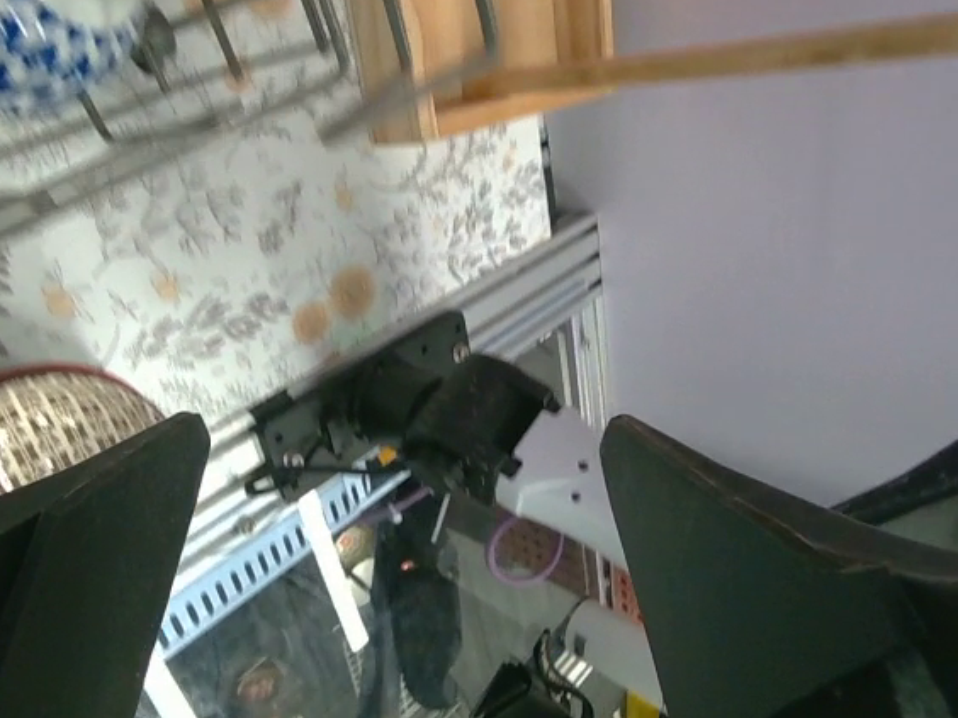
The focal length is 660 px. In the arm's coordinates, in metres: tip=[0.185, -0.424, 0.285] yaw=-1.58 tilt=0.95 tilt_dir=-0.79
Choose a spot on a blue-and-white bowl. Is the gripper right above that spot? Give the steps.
Blue-and-white bowl: pixel (16, 19)
Where the gripper would land: (32, 285)
Gap right in the image ≈ -0.023 m
Gap up in the image ≈ 0.106 m
Image right, in the arm's axes = (cos(yaw), sin(yaw)) = (cos(-1.58), sin(-1.58)) = (-0.009, -1.000)
Image up, in the arm's axes = (-sin(yaw), cos(yaw)) = (1.000, -0.009)
Move = gap right · image right + gap up · image up = -0.023 · (-0.009, -1.000) + 0.106 · (1.000, -0.009) = (0.106, 0.022) m
Goal = tip + move = (0.185, -0.424) + (0.106, 0.022) = (0.291, -0.402) m
Distance to move = √(0.106² + 0.022²) = 0.108 m
Lined up (within 0.02 m)? 0.108 ≥ 0.02, so no
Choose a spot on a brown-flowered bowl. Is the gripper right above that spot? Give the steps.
Brown-flowered bowl: pixel (24, 423)
Where the gripper would land: (32, 285)
Gap right in the image ≈ -0.030 m
Gap up in the image ≈ -0.048 m
Image right, in the arm's axes = (cos(yaw), sin(yaw)) = (cos(-1.58), sin(-1.58)) = (-0.009, -1.000)
Image up, in the arm's axes = (-sin(yaw), cos(yaw)) = (1.000, -0.009)
Move = gap right · image right + gap up · image up = -0.030 · (-0.009, -1.000) + (-0.048) · (1.000, -0.009) = (-0.048, 0.030) m
Goal = tip + move = (0.185, -0.424) + (-0.048, 0.030) = (0.137, -0.394) m
Distance to move = √((-0.048)² + 0.030²) = 0.057 m
Lined up (within 0.02 m)? 0.057 ≥ 0.02, so no
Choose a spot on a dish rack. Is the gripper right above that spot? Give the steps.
Dish rack: pixel (155, 112)
Where the gripper would land: (32, 285)
Gap right in the image ≈ 0.073 m
Gap up in the image ≈ 0.089 m
Image right, in the arm's axes = (cos(yaw), sin(yaw)) = (cos(-1.58), sin(-1.58)) = (-0.009, -1.000)
Image up, in the arm's axes = (-sin(yaw), cos(yaw)) = (1.000, -0.009)
Move = gap right · image right + gap up · image up = 0.073 · (-0.009, -1.000) + 0.089 · (1.000, -0.009) = (0.088, -0.074) m
Goal = tip + move = (0.185, -0.424) + (0.088, -0.074) = (0.273, -0.498) m
Distance to move = √(0.088² + (-0.074)²) = 0.115 m
Lined up (within 0.02 m)? 0.115 ≥ 0.02, so no
